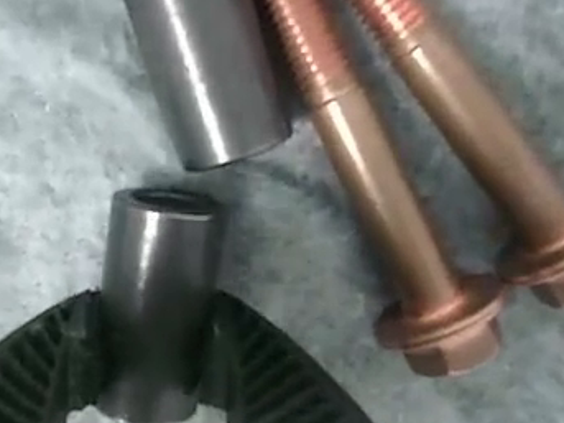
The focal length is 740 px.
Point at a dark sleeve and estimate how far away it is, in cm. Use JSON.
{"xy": [161, 272], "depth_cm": 11.1}
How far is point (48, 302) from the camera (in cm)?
12.7
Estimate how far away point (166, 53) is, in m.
0.10
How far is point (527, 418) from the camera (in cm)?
12.8
